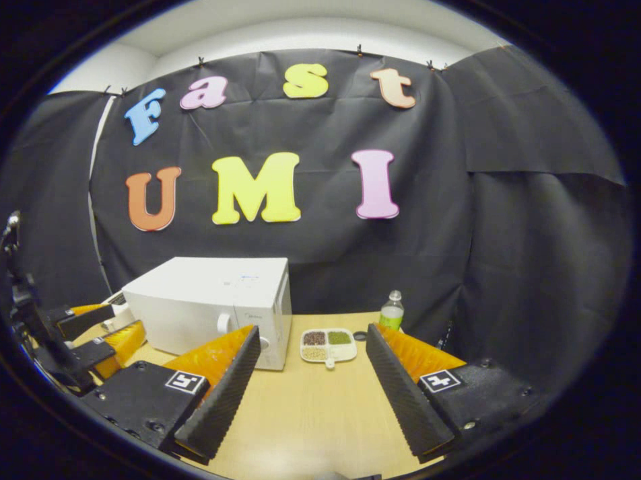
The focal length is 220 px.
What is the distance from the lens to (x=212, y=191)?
0.761m

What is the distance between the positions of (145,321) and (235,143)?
2.576 ft

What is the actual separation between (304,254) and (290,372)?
493mm

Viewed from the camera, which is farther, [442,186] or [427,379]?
[442,186]

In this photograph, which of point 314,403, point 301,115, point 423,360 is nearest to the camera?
point 423,360

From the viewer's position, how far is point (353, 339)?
1.915ft

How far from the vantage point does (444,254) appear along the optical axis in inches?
33.18

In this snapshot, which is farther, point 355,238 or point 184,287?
point 355,238

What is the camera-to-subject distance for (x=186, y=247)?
775mm

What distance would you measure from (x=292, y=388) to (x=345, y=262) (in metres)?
0.557

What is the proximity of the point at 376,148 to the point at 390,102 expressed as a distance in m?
0.296

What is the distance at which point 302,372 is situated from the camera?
45.5 centimetres

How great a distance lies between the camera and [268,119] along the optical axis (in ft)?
2.393

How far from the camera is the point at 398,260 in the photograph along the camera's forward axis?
842mm

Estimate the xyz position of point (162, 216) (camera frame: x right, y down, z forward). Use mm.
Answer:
(-664, -121, 727)

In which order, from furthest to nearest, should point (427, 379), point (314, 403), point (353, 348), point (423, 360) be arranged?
point (353, 348) → point (314, 403) → point (423, 360) → point (427, 379)

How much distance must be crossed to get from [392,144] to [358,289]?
687 millimetres

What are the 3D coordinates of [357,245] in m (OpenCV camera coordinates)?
(0.142, 0.022, 0.826)

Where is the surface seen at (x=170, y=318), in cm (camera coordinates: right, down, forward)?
(-35.5, 21.3, 38.6)

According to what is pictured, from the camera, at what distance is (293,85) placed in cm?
70.4

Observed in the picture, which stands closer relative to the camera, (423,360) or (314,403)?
(423,360)

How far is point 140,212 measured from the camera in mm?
691

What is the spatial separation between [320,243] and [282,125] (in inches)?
22.10
